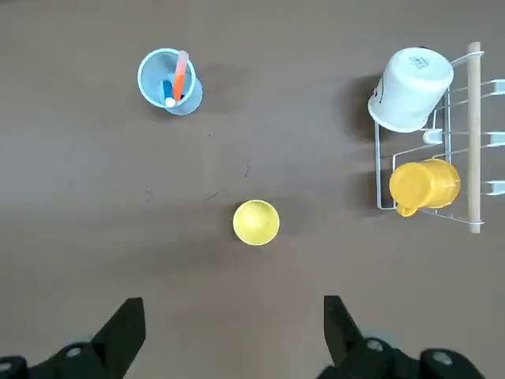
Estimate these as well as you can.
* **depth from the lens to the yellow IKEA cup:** 55.9 cm.
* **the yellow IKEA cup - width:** 8.0 cm.
